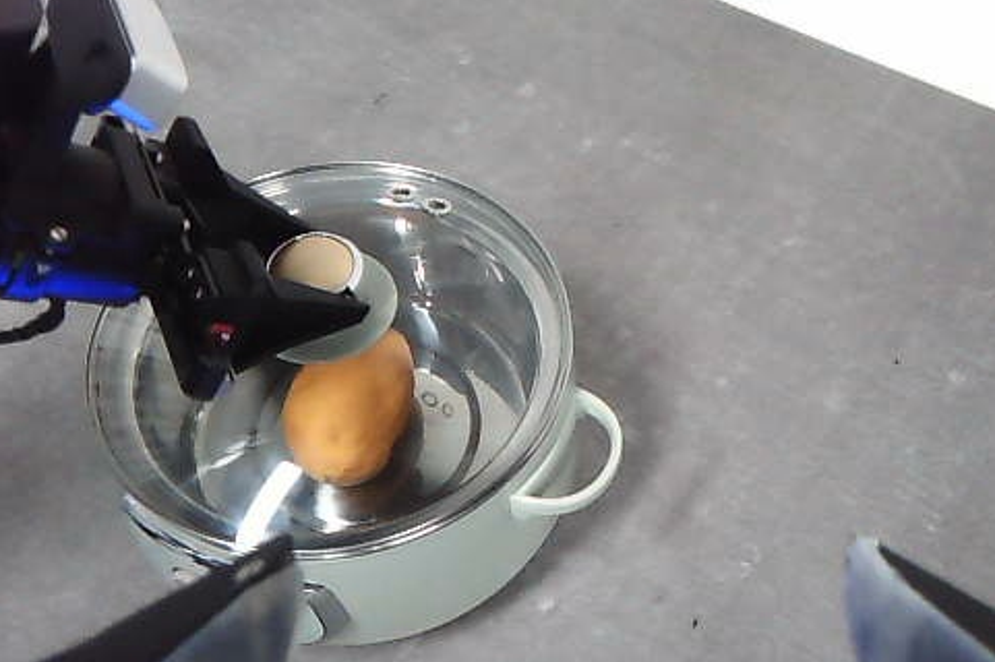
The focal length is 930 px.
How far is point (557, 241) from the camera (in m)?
0.693
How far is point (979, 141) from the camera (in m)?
0.763
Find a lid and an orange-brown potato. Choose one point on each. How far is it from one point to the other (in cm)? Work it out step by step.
Lid: at (483, 319), depth ≈ 56.0 cm
Orange-brown potato: at (348, 406), depth ≈ 49.1 cm
Offset in the image plane ≈ 8.1 cm
Depth offset = 56.0 - 49.1 = 6.9 cm
Distance = √(offset in the image plane² + depth offset²) = √(8.1² + 6.9²) = 10.6 cm
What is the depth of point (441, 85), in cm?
78.4
